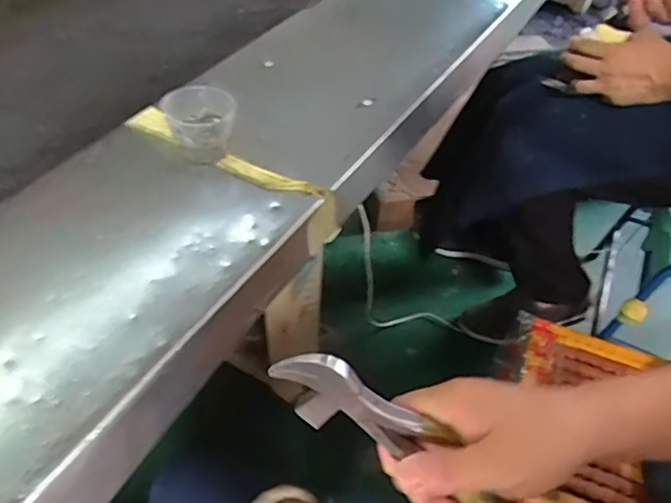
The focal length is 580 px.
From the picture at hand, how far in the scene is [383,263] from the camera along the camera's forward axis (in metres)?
1.25

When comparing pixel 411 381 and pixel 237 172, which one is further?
pixel 411 381

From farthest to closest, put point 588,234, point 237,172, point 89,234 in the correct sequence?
point 588,234 → point 237,172 → point 89,234

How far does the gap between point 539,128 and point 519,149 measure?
0.133 feet

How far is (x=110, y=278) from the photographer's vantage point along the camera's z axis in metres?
0.45

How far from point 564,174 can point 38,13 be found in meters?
0.76

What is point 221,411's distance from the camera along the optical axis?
3.504 feet

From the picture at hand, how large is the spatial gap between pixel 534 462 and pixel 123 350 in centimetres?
27.7

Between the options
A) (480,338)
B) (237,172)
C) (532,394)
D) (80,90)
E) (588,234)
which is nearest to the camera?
(532,394)

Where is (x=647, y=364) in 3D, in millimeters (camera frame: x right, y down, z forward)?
(366, 133, 681)

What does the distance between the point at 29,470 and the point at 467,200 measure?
2.556 feet

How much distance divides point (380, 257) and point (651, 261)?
51.7 cm

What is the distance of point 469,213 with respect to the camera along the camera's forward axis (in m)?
1.00

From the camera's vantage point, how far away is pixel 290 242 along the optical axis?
0.49 metres

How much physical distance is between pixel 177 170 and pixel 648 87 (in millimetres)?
621

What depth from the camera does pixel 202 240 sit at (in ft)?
1.56

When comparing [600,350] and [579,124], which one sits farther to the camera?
[579,124]

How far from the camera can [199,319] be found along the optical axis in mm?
422

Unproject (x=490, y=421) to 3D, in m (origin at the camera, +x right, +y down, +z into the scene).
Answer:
(0.089, 0.097, 0.332)

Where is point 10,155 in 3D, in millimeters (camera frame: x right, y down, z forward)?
(-325, -97, 580)

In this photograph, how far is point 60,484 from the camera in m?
0.34

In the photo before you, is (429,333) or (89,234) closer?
(89,234)

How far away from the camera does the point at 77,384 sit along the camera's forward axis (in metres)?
0.39
